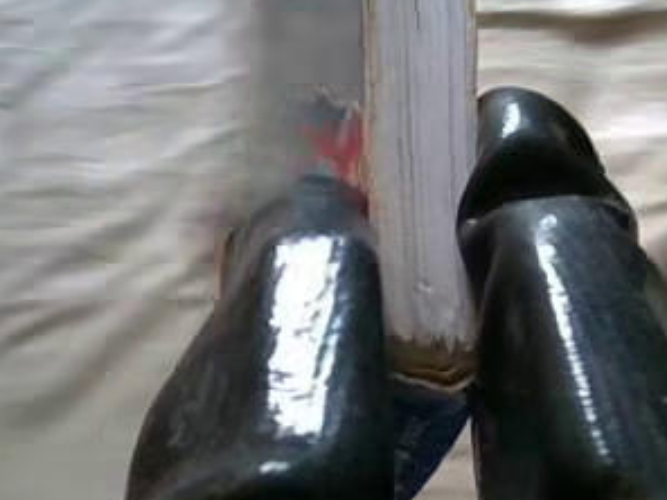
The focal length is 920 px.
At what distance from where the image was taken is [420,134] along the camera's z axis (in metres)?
0.081

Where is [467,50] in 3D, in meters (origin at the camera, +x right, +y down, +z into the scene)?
(0.012, -0.018, 0.084)

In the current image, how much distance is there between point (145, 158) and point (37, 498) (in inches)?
10.72

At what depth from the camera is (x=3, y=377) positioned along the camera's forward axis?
52.9 centimetres

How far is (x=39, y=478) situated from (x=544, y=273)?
46.1 cm

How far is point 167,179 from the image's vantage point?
2.093 feet

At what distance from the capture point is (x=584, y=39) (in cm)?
69.2

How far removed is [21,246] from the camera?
608 mm

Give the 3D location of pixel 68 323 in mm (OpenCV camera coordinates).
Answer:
(-161, 46, 553)

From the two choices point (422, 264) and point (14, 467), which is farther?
point (14, 467)

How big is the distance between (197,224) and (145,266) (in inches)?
1.83

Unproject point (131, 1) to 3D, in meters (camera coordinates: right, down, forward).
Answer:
(-0.177, -0.217, 0.819)

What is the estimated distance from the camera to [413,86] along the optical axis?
0.082 m

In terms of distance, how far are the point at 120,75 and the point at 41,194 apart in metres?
0.142

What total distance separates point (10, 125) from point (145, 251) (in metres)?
0.201

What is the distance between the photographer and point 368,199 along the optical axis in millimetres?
80

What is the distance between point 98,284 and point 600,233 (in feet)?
1.736

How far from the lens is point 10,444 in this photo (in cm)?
49.6

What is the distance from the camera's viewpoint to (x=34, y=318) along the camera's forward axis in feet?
1.836
